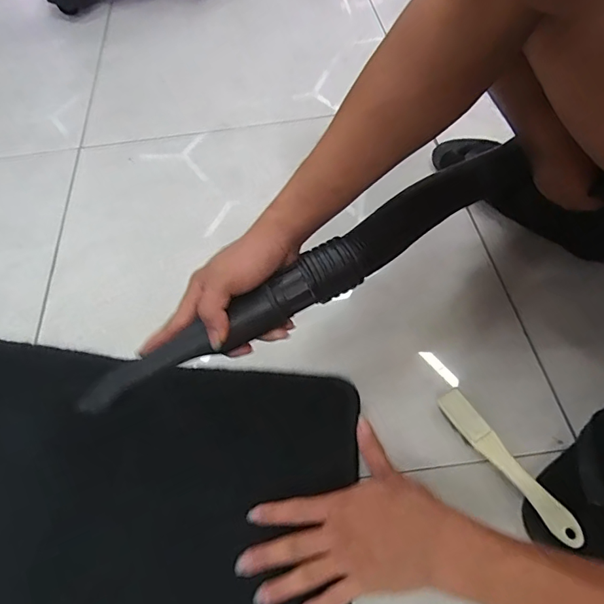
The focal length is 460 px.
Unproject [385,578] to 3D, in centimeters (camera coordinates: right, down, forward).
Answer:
(6.6, 21.9, 37.4)

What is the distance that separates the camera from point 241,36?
101.3 cm

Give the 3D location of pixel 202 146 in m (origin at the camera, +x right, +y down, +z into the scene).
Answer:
(-0.169, -0.263, 0.764)

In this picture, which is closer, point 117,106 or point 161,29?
point 117,106

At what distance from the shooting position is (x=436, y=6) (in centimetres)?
33.7

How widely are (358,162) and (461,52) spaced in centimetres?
11.0

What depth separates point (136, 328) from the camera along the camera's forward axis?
0.581m

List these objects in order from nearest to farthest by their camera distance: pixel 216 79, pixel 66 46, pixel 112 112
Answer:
1. pixel 112 112
2. pixel 216 79
3. pixel 66 46

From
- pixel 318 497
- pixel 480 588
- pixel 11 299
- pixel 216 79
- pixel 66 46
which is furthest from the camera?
pixel 66 46

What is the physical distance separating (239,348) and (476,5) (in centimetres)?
33.4

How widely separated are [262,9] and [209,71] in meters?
0.262

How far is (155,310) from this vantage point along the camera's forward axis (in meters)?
0.596

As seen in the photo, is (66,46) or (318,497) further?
(66,46)

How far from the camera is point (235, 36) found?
39.90 inches

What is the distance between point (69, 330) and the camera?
568mm

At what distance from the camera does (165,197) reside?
704 millimetres

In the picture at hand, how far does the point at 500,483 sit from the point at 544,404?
10.6 centimetres

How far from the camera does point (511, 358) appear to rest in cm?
53.4

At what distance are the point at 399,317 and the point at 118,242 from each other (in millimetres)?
412

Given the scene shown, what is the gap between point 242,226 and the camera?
686 millimetres

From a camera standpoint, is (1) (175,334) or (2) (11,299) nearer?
(1) (175,334)

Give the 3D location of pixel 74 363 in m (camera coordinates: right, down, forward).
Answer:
(-0.272, 0.073, 0.541)

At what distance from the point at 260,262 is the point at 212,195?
35.5cm
